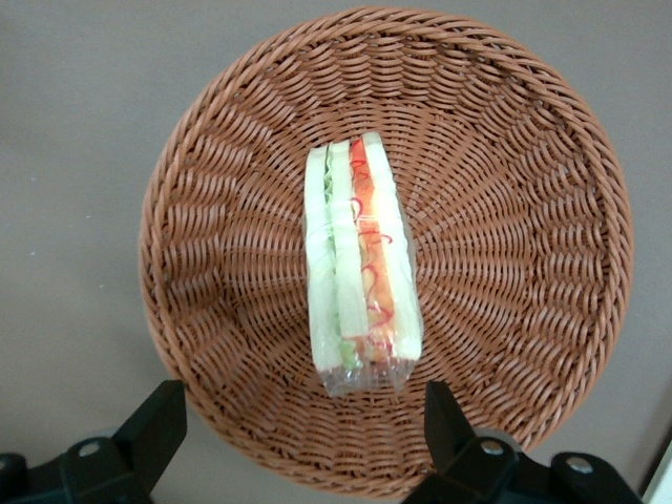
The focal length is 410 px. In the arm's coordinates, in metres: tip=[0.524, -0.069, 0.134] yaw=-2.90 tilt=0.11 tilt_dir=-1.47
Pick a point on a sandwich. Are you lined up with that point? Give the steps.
Sandwich: at (359, 268)
Spot straight below the gripper: (309, 379)
Offset right in the picture ≈ 0.024 m
Offset up in the picture ≈ 0.046 m
Picture right, in the arm's axes = (cos(yaw), sin(yaw)) = (cos(-2.90), sin(-2.90)) = (-0.971, -0.239)
Picture up, in the arm's axes = (-sin(yaw), cos(yaw)) = (0.239, -0.971)
Move = offset right · picture right + offset up · picture up = 0.024 · (-0.971, -0.239) + 0.046 · (0.239, -0.971) = (-0.012, -0.050) m
New position = tip + move = (0.524, -0.069) + (-0.012, -0.050) = (0.512, -0.119) m
Length of the move = √((-0.012)² + (-0.050)²) = 0.051 m
Lined up (within 0.02 m)? 0.051 ≥ 0.02, so no
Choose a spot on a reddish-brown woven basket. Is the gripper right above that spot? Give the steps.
Reddish-brown woven basket: at (525, 210)
Spot straight below the gripper: (309, 379)
Offset right in the picture ≈ 0.147 m
Offset up in the picture ≈ 0.077 m
Picture right, in the arm's axes = (cos(yaw), sin(yaw)) = (cos(-2.90), sin(-2.90)) = (-0.971, -0.239)
Picture up, in the arm's axes = (-sin(yaw), cos(yaw)) = (0.239, -0.971)
Move = offset right · picture right + offset up · picture up = 0.147 · (-0.971, -0.239) + 0.077 · (0.239, -0.971) = (-0.124, -0.110) m
New position = tip + move = (0.524, -0.069) + (-0.124, -0.110) = (0.400, -0.179) m
Length of the move = √((-0.124)² + (-0.110)²) = 0.166 m
Lined up (within 0.02 m)? 0.166 ≥ 0.02, so no
